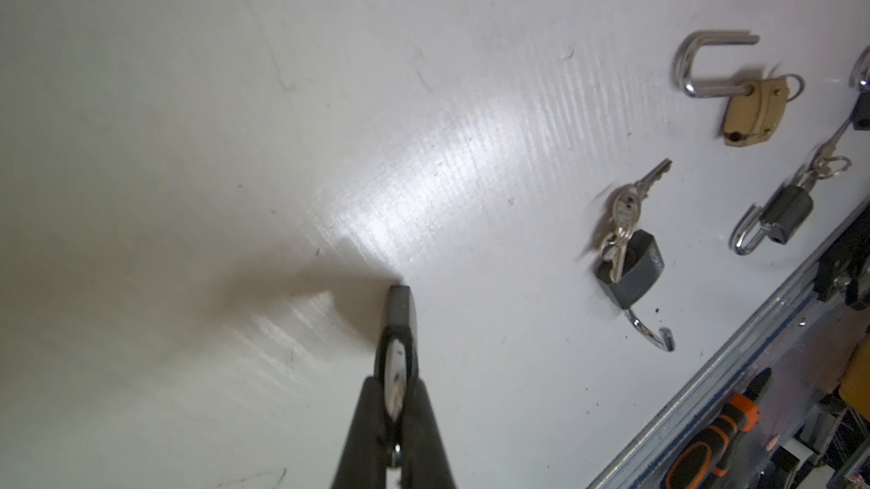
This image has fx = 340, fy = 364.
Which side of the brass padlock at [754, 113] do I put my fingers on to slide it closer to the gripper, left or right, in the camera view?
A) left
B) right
B
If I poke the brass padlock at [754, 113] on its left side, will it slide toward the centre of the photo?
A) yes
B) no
B
